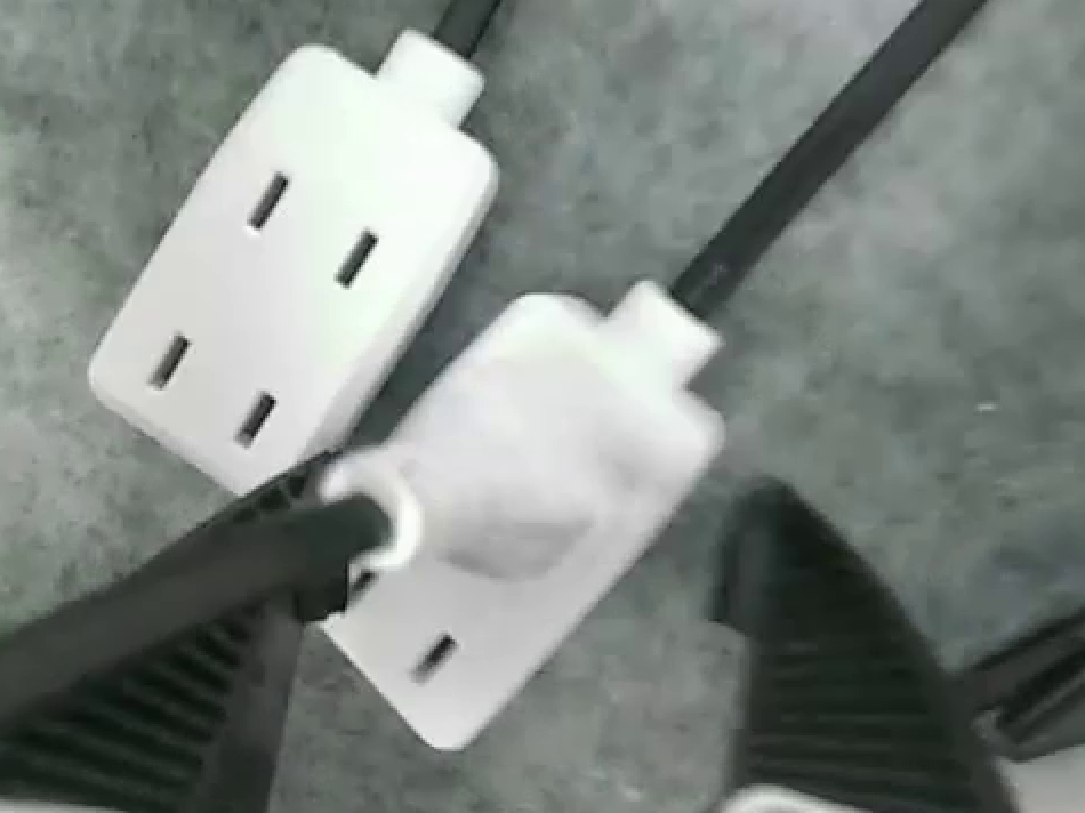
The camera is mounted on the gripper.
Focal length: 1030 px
Input: How wide is the white plug located at 327,224, so I know how far to open the claw?
Output: 1.2 inches.
Input: distance camera the white plug located at 327,224
A. 4.5 inches
B. 2.2 inches
Output: A.
Input: Along whichever side is longest, how long is the white plug located at 327,224?
A. 2.2 inches
B. 3.5 inches
C. 5.5 inches
Output: A.
